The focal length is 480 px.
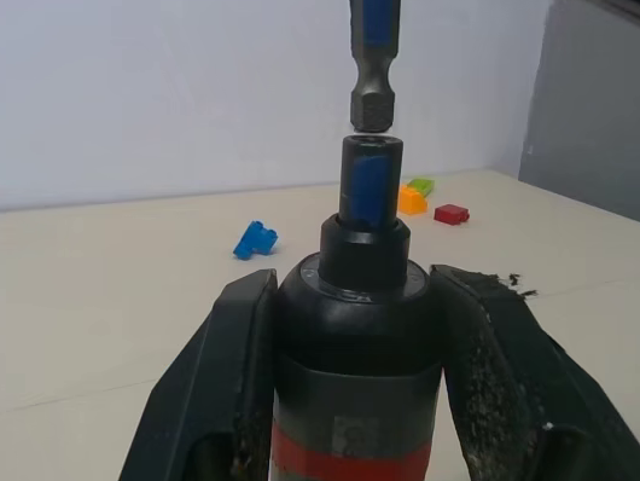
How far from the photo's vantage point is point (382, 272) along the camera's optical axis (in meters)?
0.087

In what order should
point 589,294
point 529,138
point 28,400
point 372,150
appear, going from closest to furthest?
point 372,150, point 28,400, point 589,294, point 529,138

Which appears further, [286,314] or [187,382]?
[286,314]

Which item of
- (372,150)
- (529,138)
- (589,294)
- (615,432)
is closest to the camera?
(615,432)

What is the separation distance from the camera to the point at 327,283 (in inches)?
3.54

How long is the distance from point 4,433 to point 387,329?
10.68 inches

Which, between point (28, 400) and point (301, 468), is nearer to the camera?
point (301, 468)

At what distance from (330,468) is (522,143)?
95.4 centimetres

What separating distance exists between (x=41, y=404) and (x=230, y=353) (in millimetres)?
275

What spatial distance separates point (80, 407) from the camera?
0.280m

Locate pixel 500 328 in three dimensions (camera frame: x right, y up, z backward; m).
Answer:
(0.026, -0.013, -0.070)

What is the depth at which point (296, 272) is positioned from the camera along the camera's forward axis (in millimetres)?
95

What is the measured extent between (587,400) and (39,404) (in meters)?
0.308

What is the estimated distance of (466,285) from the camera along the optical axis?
82 millimetres

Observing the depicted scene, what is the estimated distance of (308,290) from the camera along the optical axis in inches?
3.50

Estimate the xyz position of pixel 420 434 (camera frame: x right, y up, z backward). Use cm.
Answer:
(1.9, -3.7, -9.1)

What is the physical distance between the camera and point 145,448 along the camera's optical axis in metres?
0.060

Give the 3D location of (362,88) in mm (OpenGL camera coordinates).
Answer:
(7, 26, -83)

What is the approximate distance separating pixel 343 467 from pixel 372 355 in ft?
0.074

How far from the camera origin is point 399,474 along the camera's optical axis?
90 mm

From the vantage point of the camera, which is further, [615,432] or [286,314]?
[286,314]

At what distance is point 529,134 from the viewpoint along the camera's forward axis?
36.38 inches

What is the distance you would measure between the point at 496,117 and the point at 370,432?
898 mm
